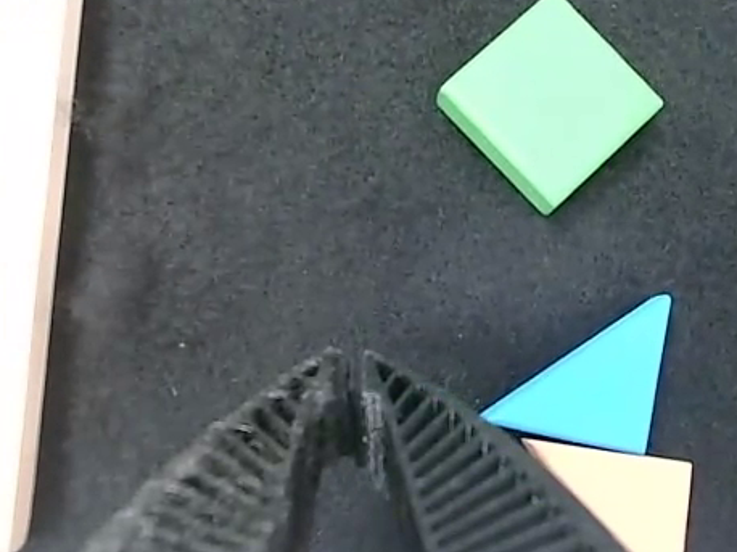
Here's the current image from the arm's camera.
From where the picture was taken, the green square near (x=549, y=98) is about 15.6 centimeters away.
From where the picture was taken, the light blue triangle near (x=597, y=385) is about 14.9 centimeters away.
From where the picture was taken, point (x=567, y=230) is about 16.1 centimeters away.
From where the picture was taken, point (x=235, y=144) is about 15.9 centimeters away.
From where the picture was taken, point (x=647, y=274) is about 16.1 centimeters away.
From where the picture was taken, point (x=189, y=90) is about 16.1 centimeters away.
